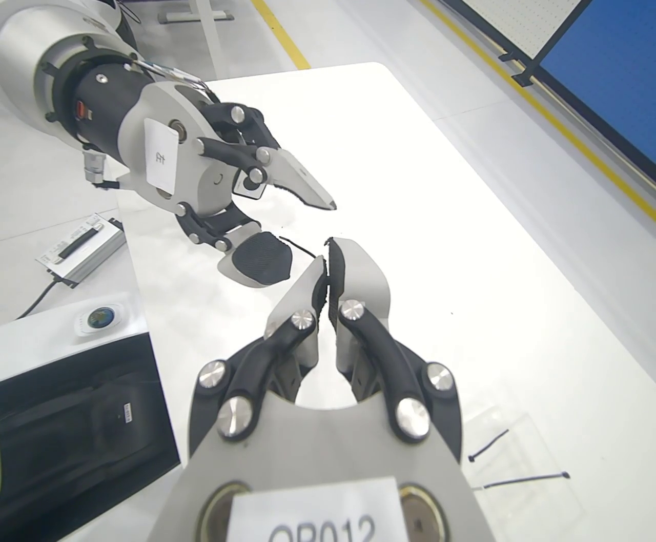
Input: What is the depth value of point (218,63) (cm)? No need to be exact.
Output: Point (218,63) sits about 129 centimeters away.
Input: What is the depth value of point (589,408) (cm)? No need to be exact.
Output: Point (589,408) sits about 31 centimeters away.
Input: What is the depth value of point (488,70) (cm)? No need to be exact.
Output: Point (488,70) sits about 179 centimeters away.
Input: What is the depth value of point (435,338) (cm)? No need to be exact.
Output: Point (435,338) sits about 32 centimeters away.
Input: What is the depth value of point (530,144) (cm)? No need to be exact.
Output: Point (530,144) sits about 154 centimeters away.
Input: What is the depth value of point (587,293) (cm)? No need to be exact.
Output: Point (587,293) sits about 119 centimeters away.
